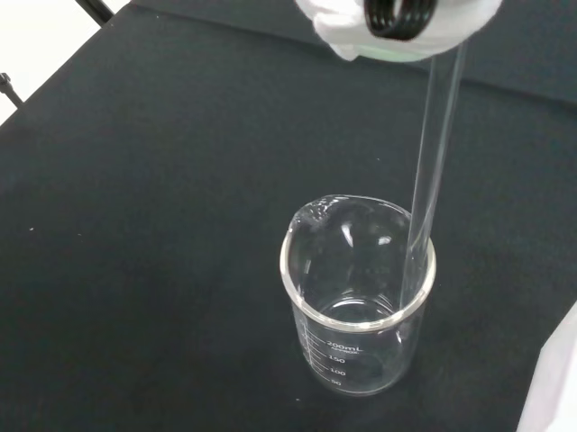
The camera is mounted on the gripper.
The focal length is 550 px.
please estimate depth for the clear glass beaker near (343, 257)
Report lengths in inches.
11.4
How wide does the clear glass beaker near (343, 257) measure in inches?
2.4
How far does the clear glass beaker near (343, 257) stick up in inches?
3.7
